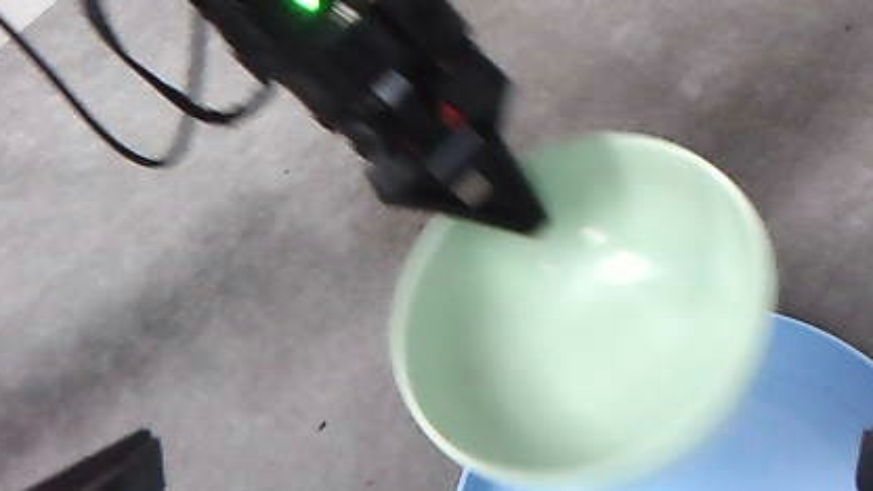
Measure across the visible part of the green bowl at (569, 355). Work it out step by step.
Actual span: about 13.4 cm
Opposite edges: (422, 426), (751, 209)
Span in the image = sqrt((751 - 422)^2 + (426 - 209)^2) = 394 px
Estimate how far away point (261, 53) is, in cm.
30.1
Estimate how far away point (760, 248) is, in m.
0.31
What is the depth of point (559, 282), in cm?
36.7
